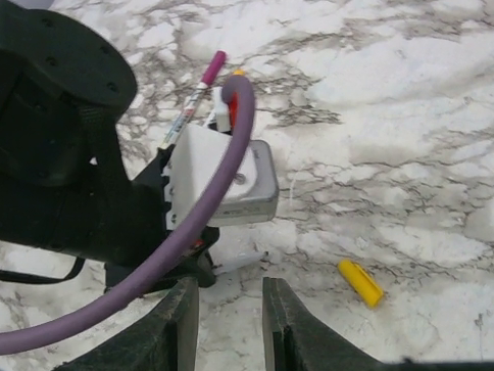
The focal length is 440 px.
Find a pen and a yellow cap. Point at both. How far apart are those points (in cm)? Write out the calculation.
Pen: at (211, 73), depth ~ 47.5 cm
Yellow cap: at (364, 285), depth ~ 32.4 cm
Gap across the image ~ 24.5 cm
Depth gap = 47.5 - 32.4 = 15.1 cm
Total distance = sqrt(gap across the image**2 + depth gap**2) = sqrt(24.5**2 + 15.1**2) = 28.8 cm
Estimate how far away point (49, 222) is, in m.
0.237
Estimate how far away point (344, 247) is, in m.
0.351
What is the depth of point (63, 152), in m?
0.201
